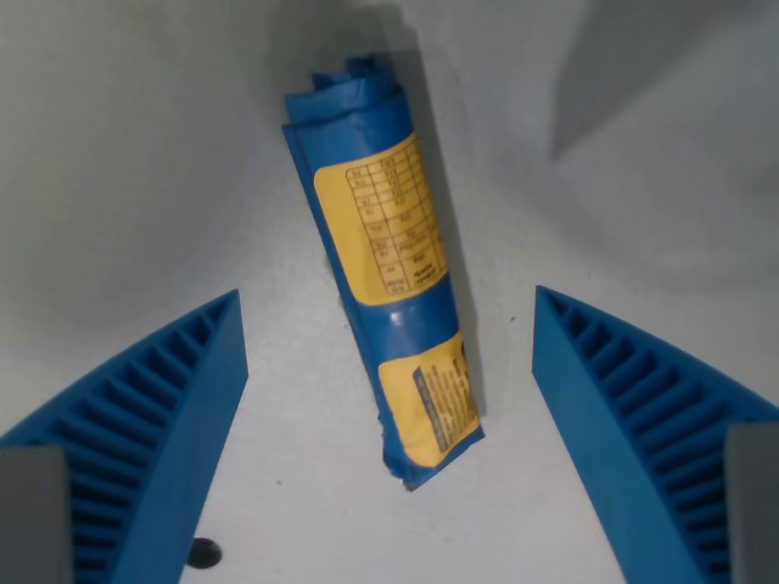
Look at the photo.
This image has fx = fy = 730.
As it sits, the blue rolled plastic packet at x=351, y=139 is 28 millimetres tall.
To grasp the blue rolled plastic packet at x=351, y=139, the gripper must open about 37 millimetres.
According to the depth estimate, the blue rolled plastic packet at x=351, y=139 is 216 millimetres from the camera.
